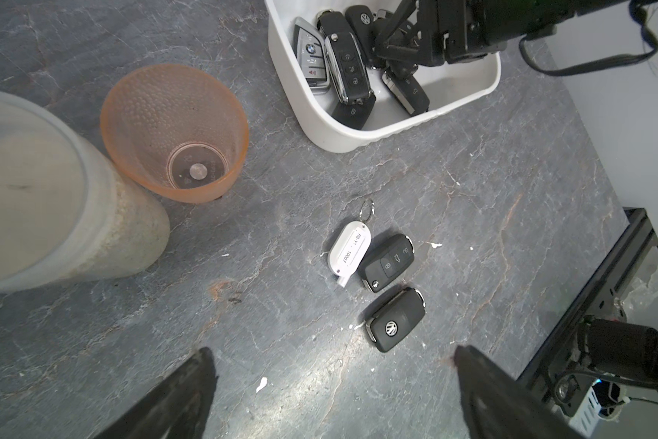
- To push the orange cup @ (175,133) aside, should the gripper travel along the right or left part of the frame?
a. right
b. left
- b.
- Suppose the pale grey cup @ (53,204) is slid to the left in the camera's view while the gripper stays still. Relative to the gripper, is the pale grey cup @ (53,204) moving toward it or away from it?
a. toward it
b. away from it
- b.
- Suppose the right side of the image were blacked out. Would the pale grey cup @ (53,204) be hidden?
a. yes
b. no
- b.
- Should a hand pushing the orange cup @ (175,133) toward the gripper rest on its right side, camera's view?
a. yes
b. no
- b.
